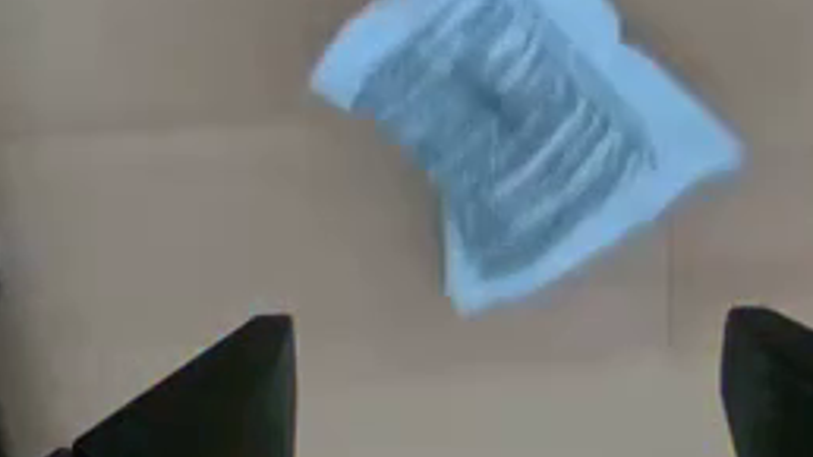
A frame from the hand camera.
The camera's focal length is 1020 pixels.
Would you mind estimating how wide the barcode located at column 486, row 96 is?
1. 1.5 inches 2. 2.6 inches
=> 1
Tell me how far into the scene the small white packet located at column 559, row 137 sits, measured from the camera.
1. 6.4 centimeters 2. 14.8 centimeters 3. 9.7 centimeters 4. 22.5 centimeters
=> 2
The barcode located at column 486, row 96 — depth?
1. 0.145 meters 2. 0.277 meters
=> 1
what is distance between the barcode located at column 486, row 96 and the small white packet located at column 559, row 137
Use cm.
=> 1.3 centimeters
